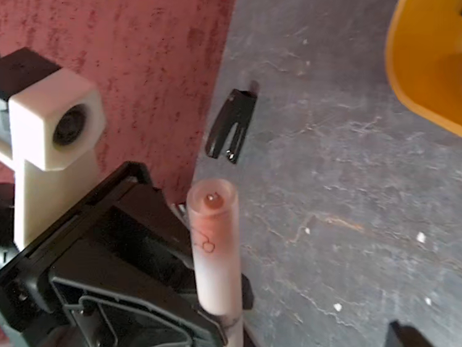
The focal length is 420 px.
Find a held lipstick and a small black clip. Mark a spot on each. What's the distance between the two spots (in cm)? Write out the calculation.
Held lipstick: pixel (216, 255), depth: about 15.4 cm
Small black clip: pixel (231, 123), depth: about 60.0 cm
Offset in the image plane: about 4.0 cm
Depth offset = 60.0 - 15.4 = 44.6 cm
Total distance = sqrt(offset in the image plane^2 + depth offset^2) = sqrt(4.0^2 + 44.6^2) = 44.8 cm
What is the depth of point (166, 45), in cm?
75.6
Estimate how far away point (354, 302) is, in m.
0.383
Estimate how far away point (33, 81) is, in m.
0.175
